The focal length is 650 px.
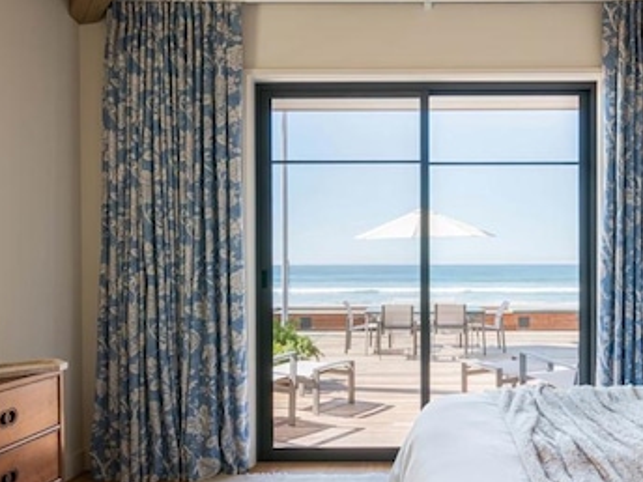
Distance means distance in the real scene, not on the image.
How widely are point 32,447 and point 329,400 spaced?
197 centimetres

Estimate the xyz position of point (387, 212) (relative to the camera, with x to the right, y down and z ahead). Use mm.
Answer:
(424, -179, 4031)

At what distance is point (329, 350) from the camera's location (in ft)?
13.9

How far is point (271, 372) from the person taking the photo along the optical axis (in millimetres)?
4037

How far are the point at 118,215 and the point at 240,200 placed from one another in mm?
680

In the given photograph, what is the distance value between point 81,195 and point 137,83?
73cm

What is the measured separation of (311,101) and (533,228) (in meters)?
1.61

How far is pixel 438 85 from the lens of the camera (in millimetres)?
3836

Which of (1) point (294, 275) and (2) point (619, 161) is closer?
(2) point (619, 161)

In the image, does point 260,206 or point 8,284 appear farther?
point 260,206

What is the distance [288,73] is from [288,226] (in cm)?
92

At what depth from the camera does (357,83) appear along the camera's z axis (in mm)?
3911

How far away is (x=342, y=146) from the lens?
409 cm

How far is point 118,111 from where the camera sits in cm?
388

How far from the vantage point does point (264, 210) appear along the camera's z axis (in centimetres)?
401

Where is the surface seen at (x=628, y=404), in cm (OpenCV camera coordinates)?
(111, 59, 217)

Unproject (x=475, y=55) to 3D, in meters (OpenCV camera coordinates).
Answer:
(0.90, -1.07, 3.69)

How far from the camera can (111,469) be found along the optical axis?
3793 mm

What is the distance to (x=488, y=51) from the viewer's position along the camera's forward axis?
3.68 metres

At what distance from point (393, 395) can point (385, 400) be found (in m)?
0.06

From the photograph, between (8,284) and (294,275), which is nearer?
(8,284)
